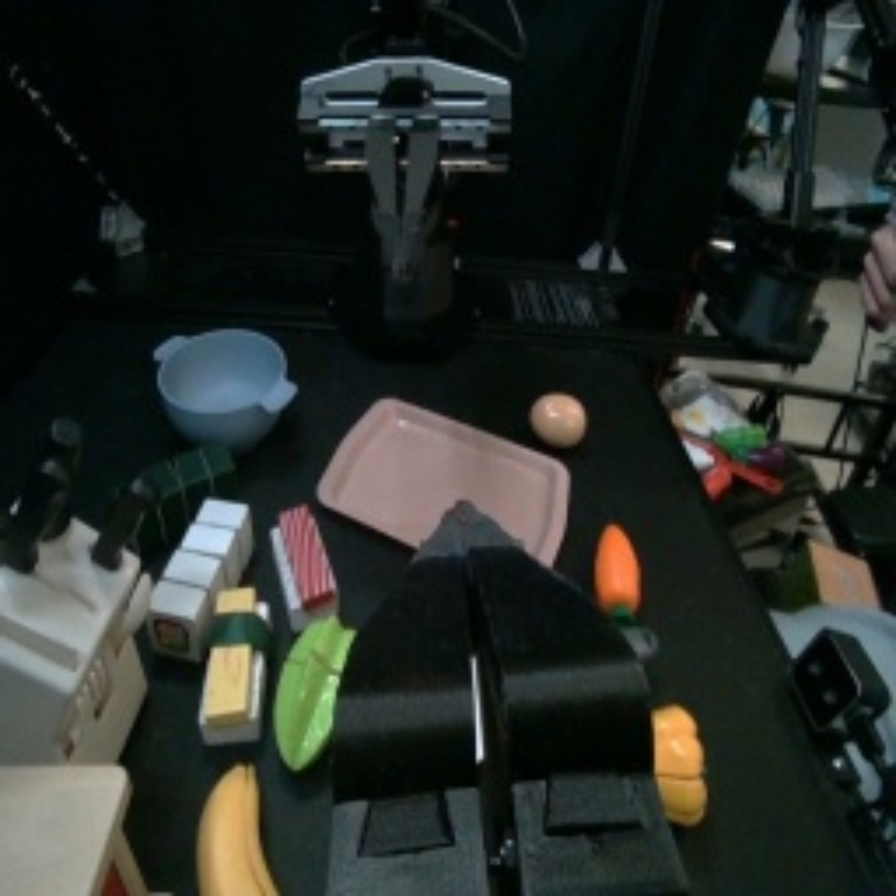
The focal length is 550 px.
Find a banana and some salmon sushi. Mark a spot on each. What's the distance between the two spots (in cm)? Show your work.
Banana: pixel (229, 841), depth ≈ 28.5 cm
Salmon sushi: pixel (302, 561), depth ≈ 40.2 cm
Difference in the image plane ≈ 9.3 cm
Depth difference = 40.2 − 28.5 = 11.7 cm
Distance = √(difference in the image plane² + depth difference²) = √(9.3² + 11.7²) = 14.9 cm
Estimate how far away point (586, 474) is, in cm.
53.4
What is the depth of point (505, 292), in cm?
77.3
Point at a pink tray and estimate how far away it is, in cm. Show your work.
Pixel: (439, 474)
Opposite edges: (338, 450), (562, 531)
Size in pixels = √((562 − 338)² + (531 − 450)²) = 238 px
Physical size ≈ 20.8 cm
Depth = focal length × physical size ÷ size in pixels = 550 × 20.8 ÷ 238 = 48.1 cm
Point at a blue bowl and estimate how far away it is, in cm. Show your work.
Pixel: (218, 379)
Opposite edges: (220, 330), (233, 448)
Size in pixels = √((233 − 220)² + (448 − 330)²) = 119 px
Physical size ≈ 11.0 cm
Depth = focal length × physical size ÷ size in pixels = 550 × 11.0 ÷ 119 = 50.8 cm
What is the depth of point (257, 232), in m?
0.78
